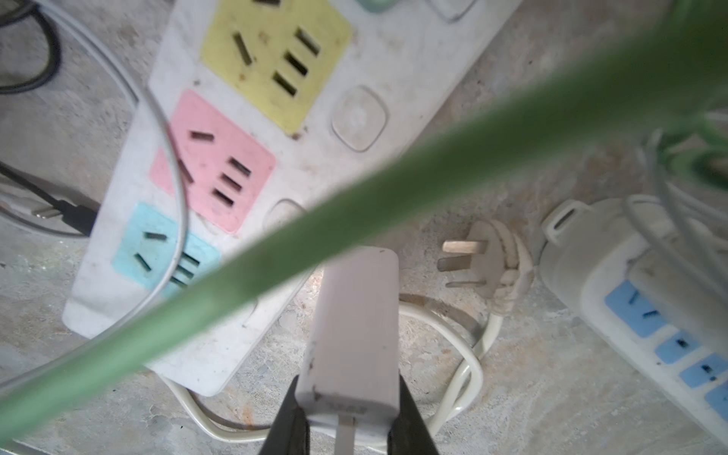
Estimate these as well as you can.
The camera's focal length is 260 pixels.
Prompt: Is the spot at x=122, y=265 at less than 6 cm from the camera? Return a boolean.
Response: False

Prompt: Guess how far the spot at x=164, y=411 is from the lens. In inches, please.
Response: 7.3 in.

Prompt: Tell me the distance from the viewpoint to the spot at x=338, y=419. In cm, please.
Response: 6.9 cm.

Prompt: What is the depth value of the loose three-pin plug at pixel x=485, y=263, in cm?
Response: 11.2 cm.

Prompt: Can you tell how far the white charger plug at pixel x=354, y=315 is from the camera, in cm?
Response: 7.8 cm.

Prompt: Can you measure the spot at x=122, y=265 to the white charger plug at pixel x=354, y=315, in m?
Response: 0.098 m.

